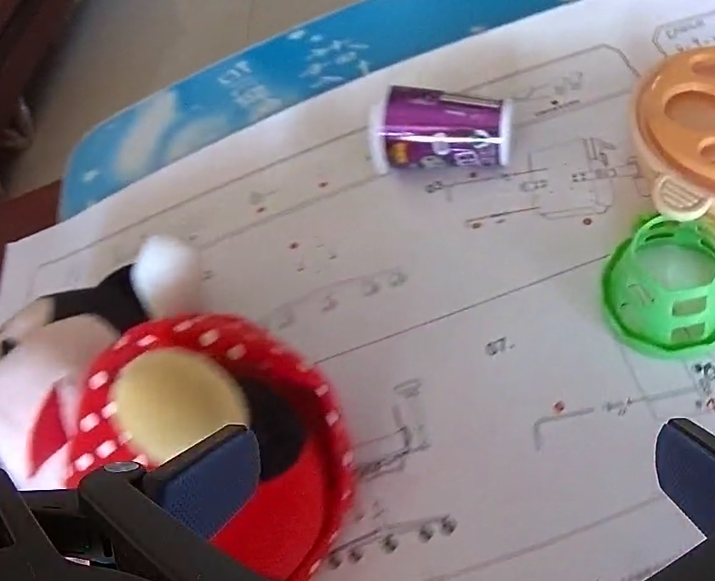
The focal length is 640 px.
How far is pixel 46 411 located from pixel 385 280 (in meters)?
0.164

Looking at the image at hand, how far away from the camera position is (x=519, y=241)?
288 mm

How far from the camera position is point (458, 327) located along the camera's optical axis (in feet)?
0.901

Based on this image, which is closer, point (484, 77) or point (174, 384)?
point (174, 384)

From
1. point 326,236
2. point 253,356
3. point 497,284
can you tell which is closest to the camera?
point 253,356

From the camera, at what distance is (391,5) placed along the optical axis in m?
0.440

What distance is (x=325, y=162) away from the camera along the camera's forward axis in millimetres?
360

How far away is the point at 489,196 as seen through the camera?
308mm

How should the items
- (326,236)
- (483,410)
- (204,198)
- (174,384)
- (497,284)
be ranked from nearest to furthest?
(174,384) → (483,410) → (497,284) → (326,236) → (204,198)

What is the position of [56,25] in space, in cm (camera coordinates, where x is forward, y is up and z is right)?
(164.3, 76.8, -92.8)

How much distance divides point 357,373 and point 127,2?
200.2cm

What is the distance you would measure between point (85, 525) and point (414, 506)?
0.170 metres

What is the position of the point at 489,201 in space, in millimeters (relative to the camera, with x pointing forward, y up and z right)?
(306, 44, 64)

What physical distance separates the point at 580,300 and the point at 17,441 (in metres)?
0.236

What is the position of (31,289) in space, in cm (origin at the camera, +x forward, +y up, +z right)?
(38.5, -0.1, -21.7)

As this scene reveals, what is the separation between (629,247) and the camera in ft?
0.759

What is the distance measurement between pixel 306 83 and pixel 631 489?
12.70 inches

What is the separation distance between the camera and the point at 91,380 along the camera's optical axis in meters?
0.199

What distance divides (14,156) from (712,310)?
5.469ft

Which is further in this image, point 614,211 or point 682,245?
point 614,211

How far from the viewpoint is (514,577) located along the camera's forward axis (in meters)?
0.211

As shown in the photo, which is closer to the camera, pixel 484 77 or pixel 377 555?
pixel 377 555

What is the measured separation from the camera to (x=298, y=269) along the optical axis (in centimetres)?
32.2
